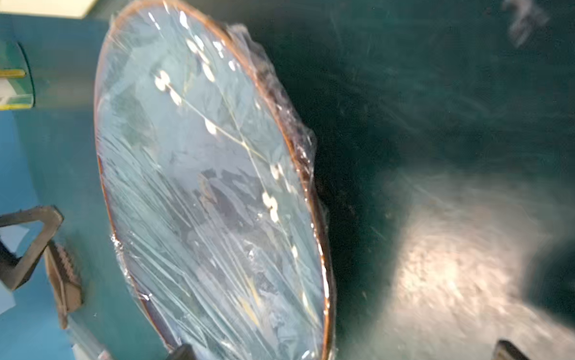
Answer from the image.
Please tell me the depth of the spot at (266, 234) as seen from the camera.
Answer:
Depth: 153 millimetres.
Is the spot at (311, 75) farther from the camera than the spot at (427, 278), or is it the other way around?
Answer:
The spot at (311, 75) is the more distant one.
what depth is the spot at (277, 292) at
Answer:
Roughly 154 millimetres.
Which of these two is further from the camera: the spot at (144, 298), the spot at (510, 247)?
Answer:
The farther one is the spot at (144, 298).
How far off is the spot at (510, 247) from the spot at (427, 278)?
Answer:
Just about 33 millimetres.
